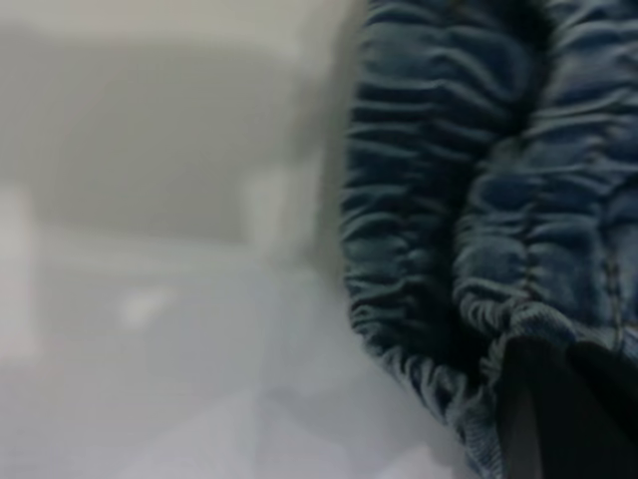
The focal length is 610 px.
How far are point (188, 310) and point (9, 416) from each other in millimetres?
44

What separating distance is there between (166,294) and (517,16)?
0.10 metres

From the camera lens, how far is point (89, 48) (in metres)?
0.13

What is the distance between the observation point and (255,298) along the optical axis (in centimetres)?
15.4

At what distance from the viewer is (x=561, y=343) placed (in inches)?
4.79

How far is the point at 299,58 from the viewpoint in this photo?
0.494 feet

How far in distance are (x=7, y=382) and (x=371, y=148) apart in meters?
0.10

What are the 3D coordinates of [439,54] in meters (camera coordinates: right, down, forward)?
(0.027, -0.045, 0.144)

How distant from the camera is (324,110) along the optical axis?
155 millimetres

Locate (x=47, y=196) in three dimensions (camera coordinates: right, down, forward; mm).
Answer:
(-60, -11, 133)

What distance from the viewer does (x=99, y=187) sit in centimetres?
13.6

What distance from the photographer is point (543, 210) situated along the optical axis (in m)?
0.14

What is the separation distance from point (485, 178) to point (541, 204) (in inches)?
0.55

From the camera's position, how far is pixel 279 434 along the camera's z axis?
0.16m

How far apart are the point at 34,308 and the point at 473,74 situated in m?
0.11

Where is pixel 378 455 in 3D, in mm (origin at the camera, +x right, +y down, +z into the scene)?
(15, 59, 174)

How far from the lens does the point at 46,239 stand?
134 mm
